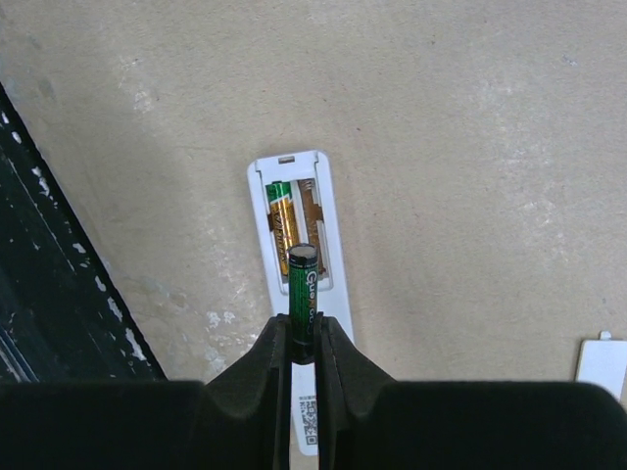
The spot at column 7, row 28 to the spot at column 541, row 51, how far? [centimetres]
Approx. 23.5 centimetres
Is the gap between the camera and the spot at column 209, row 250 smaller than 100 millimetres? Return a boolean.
False
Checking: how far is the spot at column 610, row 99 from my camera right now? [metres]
Approx. 0.190 metres
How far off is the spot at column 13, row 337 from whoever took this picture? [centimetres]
Approx. 21.7 centimetres
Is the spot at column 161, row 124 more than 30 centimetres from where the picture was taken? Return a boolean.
False
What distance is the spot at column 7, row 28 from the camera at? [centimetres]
Approx. 18.6 centimetres
